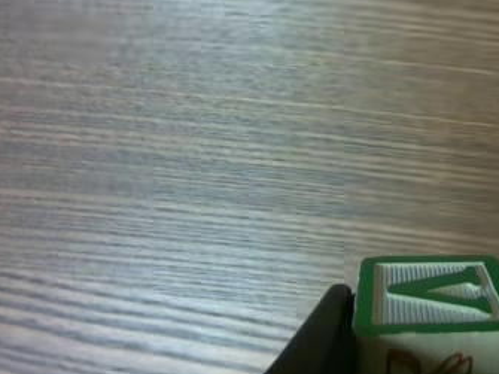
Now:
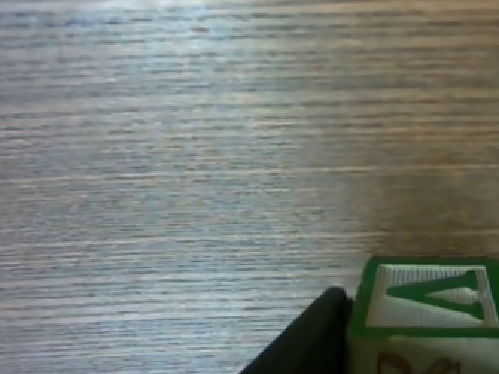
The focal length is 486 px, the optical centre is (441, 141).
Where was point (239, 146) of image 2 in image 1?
[395, 44]
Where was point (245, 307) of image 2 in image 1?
[373, 171]
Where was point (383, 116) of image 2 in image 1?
out of view
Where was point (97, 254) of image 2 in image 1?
[271, 112]
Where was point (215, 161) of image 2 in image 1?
[375, 53]
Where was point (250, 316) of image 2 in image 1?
[376, 179]
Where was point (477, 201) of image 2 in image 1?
out of view
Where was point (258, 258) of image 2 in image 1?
[391, 133]
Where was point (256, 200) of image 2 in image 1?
[400, 87]
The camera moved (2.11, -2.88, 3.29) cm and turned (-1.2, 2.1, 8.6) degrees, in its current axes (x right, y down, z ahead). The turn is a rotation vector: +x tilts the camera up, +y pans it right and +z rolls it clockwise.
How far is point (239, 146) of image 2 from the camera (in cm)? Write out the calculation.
Match in image 1: (395, 44)
Lens distortion: small
With the camera's turn undone = (395, 44) rotated by (1.2, -2.1, -8.6) degrees = (362, 42)
Parallax in x = 362 - 239 = 123 px
Pixels from centre = 362 - 441 = -79 px
Depth = (focal length × move right - pixels from centre × move ahead) / parallax = (486 × 2.11 - (-79) × 3.29) / 123 = (1025.46 - (-259.91)) / 123 = 1285.37 / 123 = 10.5 cm
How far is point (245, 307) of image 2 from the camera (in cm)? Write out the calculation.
Match in image 1: (373, 171)
Lens distortion: small
With the camera's turn undone = (373, 171) rotated by (1.2, -2.1, -8.6) degrees = (359, 172)
Parallax in y = 172 - 307 = -135 px
Pixels from centre = 172 - 141 = 31 px
Depth = (focal length × move down - pixels from centre × move ahead) / parallax = (486 × (-2.88) - 31 × 3.29) / (-135) = (-1399.68 - 101.99) / (-135) = -1501.67 / (-135) = 11.1 cm
